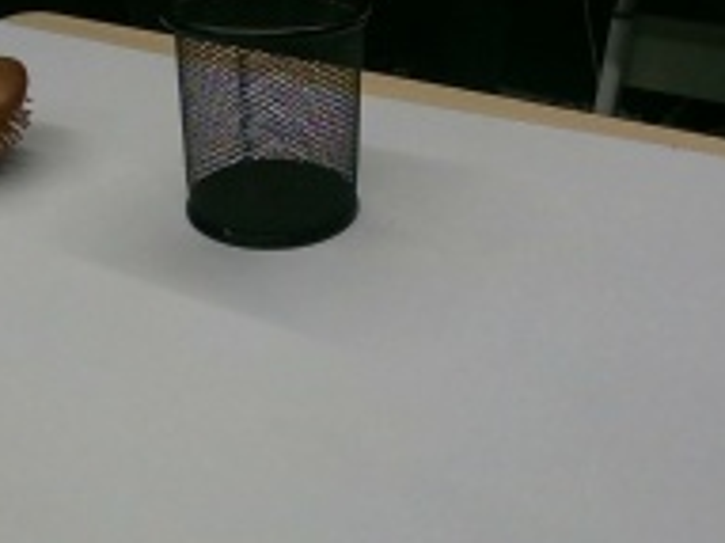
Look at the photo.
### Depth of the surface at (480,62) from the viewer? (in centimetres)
197.7 centimetres

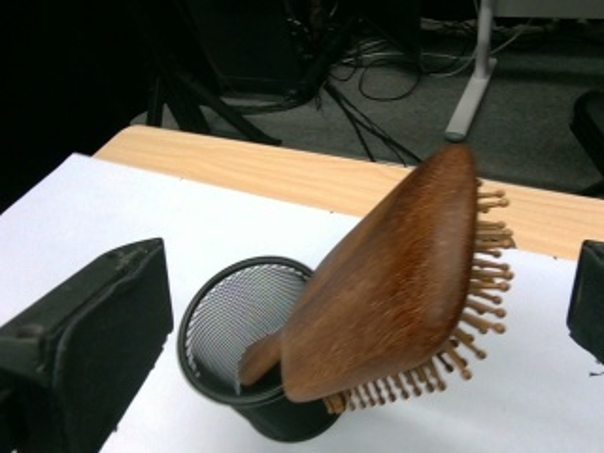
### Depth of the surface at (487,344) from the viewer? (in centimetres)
28.5 centimetres

